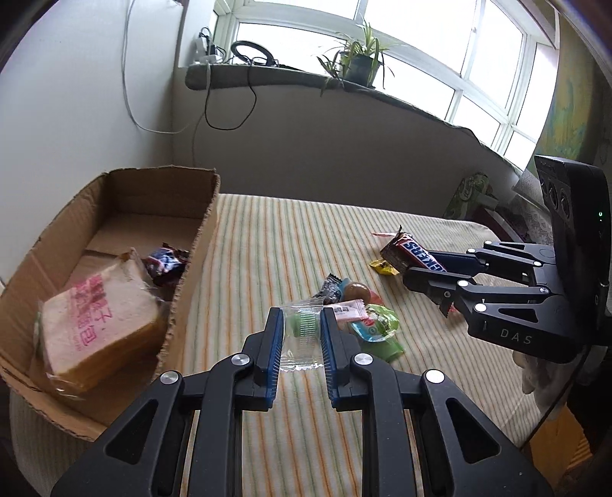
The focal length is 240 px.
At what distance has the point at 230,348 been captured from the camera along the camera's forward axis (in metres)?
0.164

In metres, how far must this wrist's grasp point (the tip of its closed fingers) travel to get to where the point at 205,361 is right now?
0.086

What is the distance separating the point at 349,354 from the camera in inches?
3.28

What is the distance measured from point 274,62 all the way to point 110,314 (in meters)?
1.283

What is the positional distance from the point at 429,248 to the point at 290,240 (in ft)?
0.705

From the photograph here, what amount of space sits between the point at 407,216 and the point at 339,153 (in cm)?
39.2

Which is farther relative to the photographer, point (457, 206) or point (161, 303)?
point (457, 206)

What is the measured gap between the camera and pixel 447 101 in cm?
120.3

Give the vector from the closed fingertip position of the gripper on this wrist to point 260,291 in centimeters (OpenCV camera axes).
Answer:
(-3.7, -0.1, 8.1)

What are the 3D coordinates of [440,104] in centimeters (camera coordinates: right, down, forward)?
(101.0, -108.4, 123.1)

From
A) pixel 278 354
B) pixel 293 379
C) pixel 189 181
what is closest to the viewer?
pixel 278 354

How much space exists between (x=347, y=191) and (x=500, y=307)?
724 millimetres

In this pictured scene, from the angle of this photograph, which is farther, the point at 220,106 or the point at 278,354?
the point at 220,106

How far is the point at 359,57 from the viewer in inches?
19.28

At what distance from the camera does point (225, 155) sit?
0.625m

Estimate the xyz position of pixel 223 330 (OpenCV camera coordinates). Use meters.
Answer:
(-0.063, 0.062, 0.175)

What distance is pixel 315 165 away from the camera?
2.278 feet

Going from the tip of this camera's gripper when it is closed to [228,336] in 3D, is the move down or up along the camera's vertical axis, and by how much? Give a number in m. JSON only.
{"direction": "down", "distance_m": 0.030}

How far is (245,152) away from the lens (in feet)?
2.069

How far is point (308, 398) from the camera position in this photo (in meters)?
0.146

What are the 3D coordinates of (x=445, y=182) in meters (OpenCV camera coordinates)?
(0.587, -0.294, 0.800)

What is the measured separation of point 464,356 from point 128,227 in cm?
41.0

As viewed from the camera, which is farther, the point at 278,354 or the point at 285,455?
the point at 285,455

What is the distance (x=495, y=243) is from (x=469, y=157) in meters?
0.857

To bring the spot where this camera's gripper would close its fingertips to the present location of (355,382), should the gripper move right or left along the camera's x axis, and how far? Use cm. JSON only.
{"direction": "right", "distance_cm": 1.9}

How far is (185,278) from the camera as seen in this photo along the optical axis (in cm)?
13.2

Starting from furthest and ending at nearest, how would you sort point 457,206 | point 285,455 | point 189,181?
point 457,206 → point 189,181 → point 285,455
